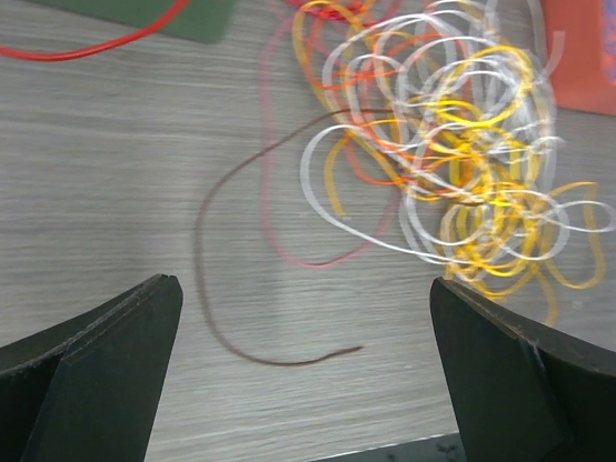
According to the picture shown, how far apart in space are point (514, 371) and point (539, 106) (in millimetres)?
387

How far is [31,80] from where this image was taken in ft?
0.854

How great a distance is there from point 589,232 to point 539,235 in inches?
2.75

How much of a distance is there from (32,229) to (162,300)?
0.554ft

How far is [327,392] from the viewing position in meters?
0.309

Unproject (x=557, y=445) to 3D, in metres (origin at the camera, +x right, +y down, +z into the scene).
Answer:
(0.043, 0.037, 0.074)

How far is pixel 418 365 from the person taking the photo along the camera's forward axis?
13.28 inches

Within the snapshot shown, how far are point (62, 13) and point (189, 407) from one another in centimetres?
25.7

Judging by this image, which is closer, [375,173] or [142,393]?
[142,393]

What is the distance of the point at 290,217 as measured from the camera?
1.018 ft

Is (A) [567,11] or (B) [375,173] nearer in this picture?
(B) [375,173]

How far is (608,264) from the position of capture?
16.68 inches

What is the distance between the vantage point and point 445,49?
0.365 m

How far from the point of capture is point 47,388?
2.95 inches

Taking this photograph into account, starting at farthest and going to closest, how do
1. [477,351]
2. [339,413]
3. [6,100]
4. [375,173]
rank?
[375,173]
[339,413]
[6,100]
[477,351]

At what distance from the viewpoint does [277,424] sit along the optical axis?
11.60 inches

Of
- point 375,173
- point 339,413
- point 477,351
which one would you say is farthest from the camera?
point 375,173

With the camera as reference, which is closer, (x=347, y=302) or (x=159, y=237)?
(x=159, y=237)

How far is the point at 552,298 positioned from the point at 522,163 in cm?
12.6

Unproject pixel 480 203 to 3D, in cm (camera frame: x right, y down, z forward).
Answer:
(14.1, -2.2, 35.3)

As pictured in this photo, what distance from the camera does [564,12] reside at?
38.9cm

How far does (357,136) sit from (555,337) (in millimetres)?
260

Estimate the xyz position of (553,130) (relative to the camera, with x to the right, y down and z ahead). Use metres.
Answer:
(0.233, -0.096, 0.410)
